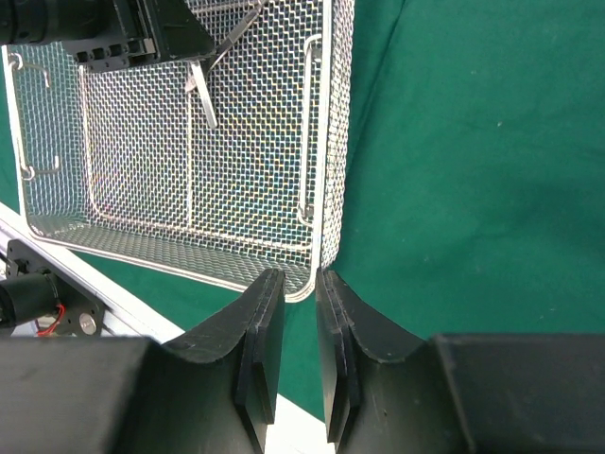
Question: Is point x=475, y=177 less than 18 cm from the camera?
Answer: no

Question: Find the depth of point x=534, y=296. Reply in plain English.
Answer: Approximately 26.0 cm.

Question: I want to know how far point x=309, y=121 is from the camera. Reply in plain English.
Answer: Somewhere near 30.6 cm.

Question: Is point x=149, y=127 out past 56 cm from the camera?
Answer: no

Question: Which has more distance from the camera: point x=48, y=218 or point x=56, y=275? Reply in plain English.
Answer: Point x=56, y=275 is deeper.

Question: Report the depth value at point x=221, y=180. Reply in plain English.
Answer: It's roughly 35.7 cm from the lens.

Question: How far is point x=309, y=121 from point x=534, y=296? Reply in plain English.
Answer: approx 21.3 cm

